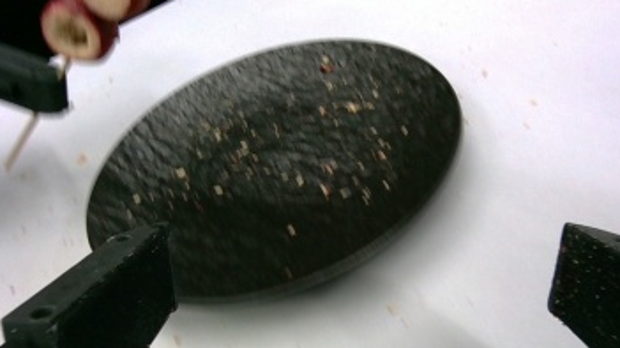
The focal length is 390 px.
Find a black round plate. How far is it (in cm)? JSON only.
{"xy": [287, 161], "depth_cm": 21.7}
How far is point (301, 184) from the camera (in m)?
0.20
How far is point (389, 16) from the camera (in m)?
0.33
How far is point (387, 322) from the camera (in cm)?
15.1
